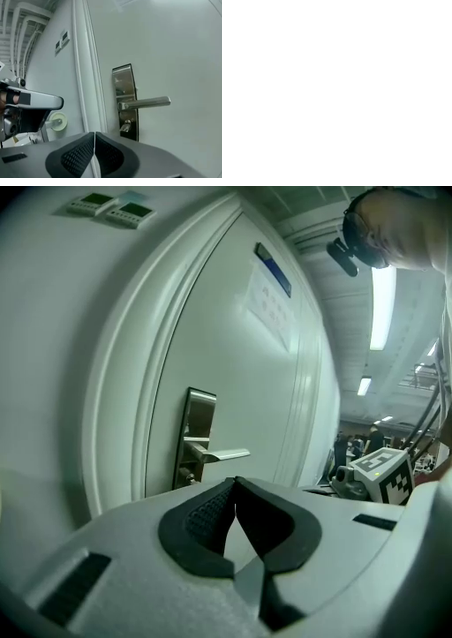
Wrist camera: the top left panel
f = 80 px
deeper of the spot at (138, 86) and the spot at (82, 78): The spot at (82, 78)
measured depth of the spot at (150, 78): 23.5 cm
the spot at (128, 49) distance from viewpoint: 26.3 cm
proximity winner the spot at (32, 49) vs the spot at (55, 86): The spot at (55, 86)
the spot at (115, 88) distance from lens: 27.9 cm
